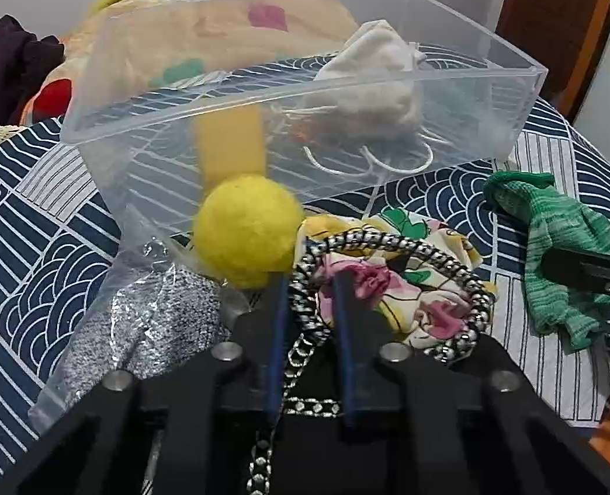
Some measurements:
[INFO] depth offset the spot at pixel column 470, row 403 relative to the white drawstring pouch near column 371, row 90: -3 inches.
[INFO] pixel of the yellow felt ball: column 248, row 230
